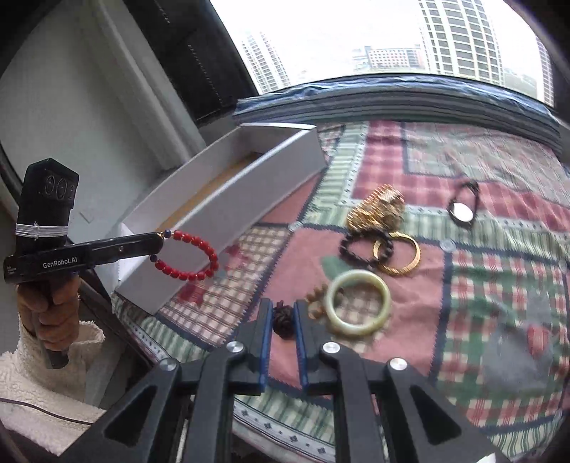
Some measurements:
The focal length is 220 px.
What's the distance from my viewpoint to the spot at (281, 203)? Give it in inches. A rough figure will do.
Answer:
17
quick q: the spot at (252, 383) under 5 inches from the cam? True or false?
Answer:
true
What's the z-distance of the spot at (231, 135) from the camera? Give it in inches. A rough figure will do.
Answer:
22
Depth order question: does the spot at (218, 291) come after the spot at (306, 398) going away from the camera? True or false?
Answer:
true
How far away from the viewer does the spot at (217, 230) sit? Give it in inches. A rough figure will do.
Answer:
15
